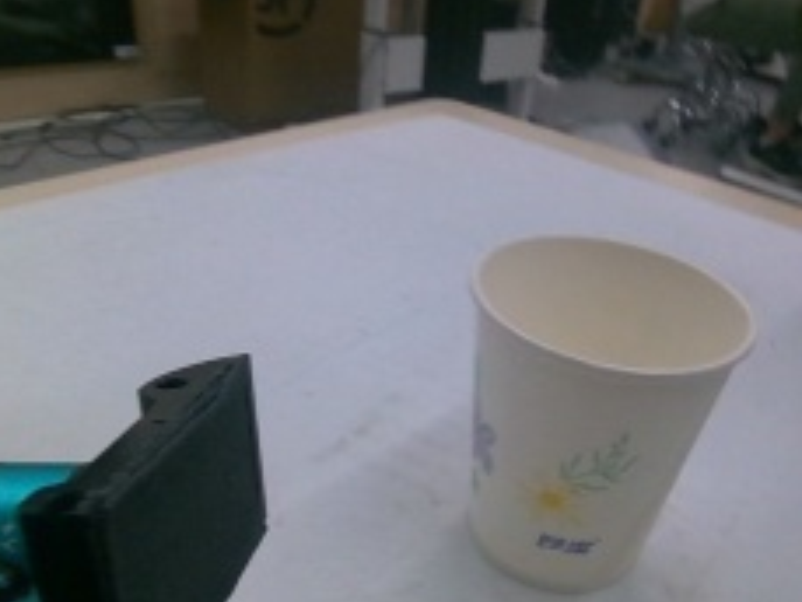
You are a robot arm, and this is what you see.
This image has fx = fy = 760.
breadth of the cup = 5.8cm.
est. length of the cup = 9.8cm.
the cup depth value = 17.7cm.
